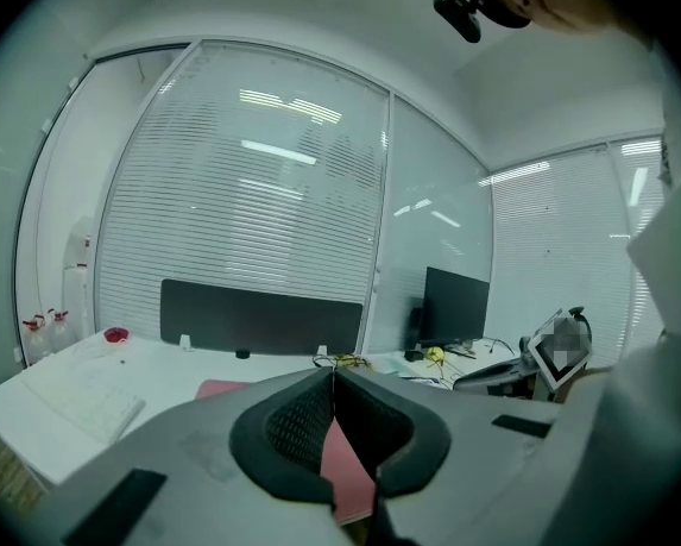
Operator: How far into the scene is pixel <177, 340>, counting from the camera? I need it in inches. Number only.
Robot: 18.5
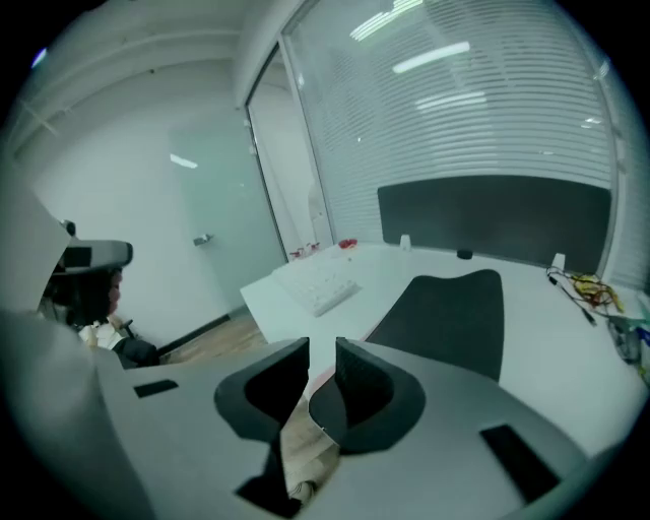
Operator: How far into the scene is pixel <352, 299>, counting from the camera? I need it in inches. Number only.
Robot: 14.3
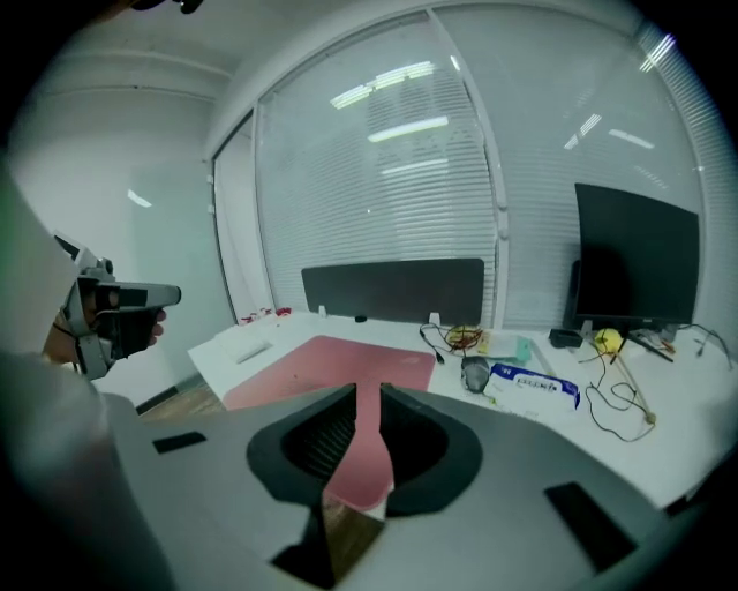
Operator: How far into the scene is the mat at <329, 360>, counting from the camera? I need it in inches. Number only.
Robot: 18.9
